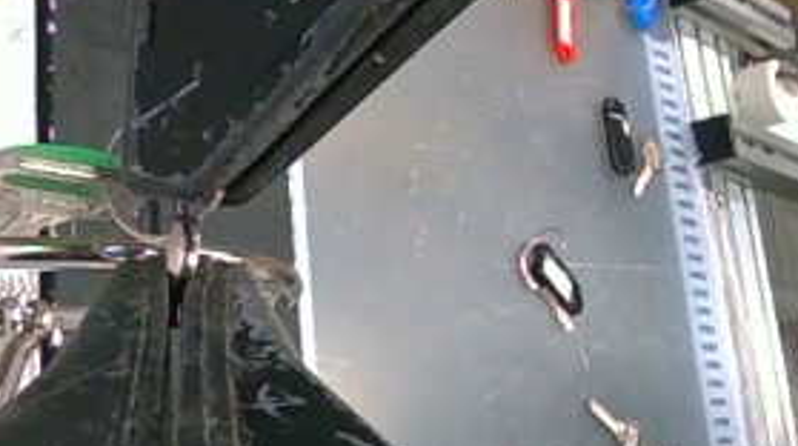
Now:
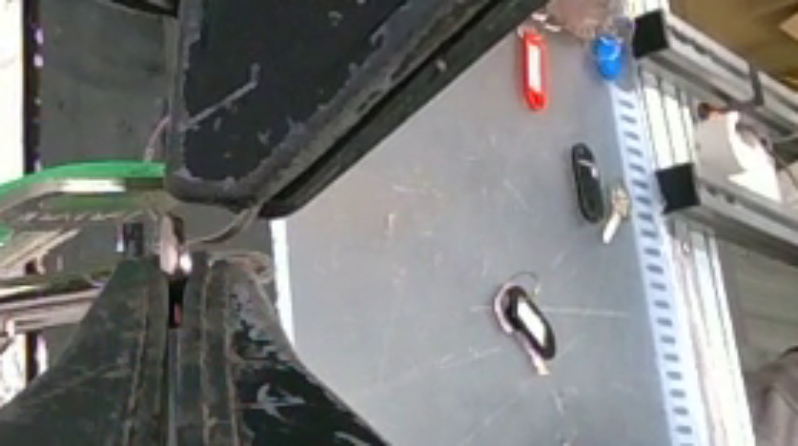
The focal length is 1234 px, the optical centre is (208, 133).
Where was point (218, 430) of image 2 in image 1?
on the gripper
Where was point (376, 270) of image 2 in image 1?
[397, 229]
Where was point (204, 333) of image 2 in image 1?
on the gripper
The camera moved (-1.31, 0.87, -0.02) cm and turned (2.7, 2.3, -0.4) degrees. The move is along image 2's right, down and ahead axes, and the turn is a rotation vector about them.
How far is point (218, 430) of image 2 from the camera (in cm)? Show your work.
Same point in image 1: it moves with the camera, so can't triangulate
Depth ≈ 8.9 cm
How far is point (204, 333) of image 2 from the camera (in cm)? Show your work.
Same point in image 1: it moves with the camera, so can't triangulate
Depth ≈ 11.2 cm
